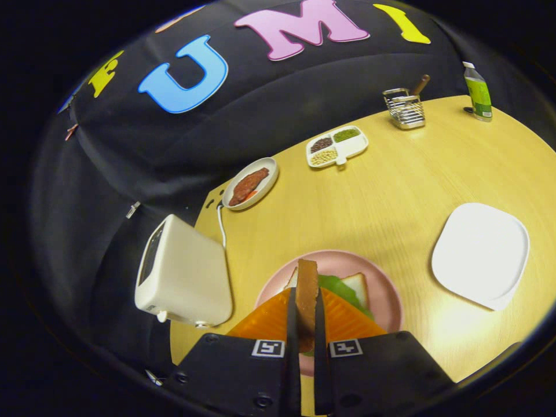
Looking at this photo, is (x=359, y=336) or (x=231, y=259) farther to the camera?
(x=231, y=259)

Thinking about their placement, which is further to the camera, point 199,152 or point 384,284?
point 199,152

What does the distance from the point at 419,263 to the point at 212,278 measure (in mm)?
316

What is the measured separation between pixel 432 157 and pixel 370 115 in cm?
29.7

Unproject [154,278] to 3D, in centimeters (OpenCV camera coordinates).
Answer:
(-17.7, 10.6, 20.5)

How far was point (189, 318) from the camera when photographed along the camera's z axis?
0.223 m

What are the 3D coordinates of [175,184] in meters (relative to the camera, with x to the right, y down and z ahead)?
(-0.484, -0.130, 0.790)

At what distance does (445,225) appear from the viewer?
0.184 m

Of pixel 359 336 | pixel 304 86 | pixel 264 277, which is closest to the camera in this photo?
pixel 359 336

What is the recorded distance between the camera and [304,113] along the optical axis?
0.539 metres

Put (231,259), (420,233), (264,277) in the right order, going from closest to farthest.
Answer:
(420,233)
(264,277)
(231,259)

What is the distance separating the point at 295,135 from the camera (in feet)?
1.972

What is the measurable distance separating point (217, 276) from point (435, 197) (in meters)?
0.392

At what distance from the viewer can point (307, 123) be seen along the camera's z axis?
0.563 meters

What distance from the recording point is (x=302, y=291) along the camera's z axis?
0.123 meters

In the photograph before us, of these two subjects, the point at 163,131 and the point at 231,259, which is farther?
the point at 163,131

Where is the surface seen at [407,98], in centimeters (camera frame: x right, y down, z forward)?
(27.4, -29.5, 28.2)

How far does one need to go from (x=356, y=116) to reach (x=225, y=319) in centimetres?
71.0

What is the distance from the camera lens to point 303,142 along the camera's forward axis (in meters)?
0.548

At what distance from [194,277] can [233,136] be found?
0.540 meters

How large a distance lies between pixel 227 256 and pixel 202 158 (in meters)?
0.487

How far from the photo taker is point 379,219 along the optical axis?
25.9 centimetres

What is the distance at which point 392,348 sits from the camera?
4.6cm
